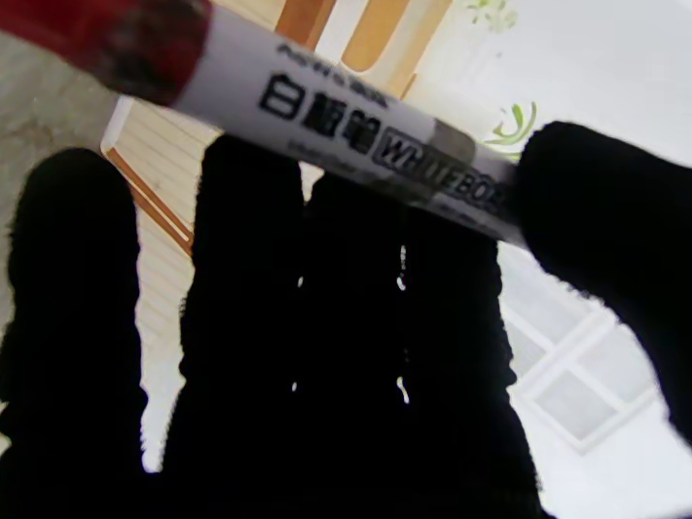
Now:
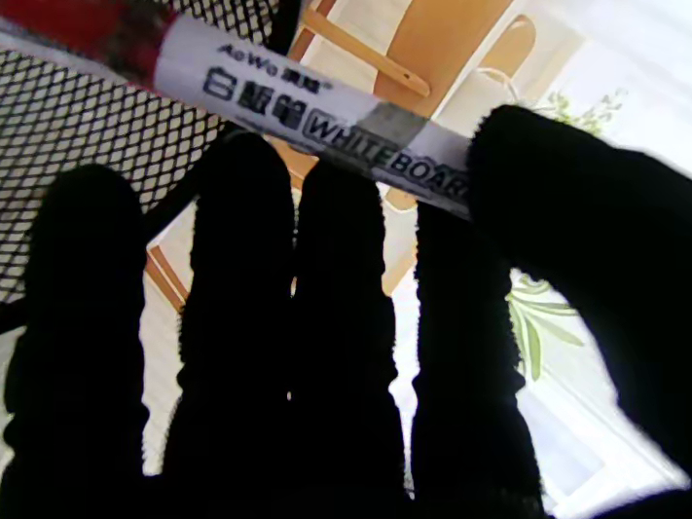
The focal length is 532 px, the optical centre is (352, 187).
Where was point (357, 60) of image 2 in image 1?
out of view
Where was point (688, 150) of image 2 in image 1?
out of view
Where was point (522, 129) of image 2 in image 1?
on the gripper
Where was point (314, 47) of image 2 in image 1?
out of view
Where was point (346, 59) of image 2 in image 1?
out of view
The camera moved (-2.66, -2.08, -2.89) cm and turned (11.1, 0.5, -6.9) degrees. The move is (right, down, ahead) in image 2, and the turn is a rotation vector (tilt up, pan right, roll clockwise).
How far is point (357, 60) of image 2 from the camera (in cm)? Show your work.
In image 1: out of view, so can't triangulate
Depth ≈ 37.3 cm
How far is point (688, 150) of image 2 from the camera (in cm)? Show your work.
In image 1: out of view, so can't triangulate
Depth ≈ 29.2 cm
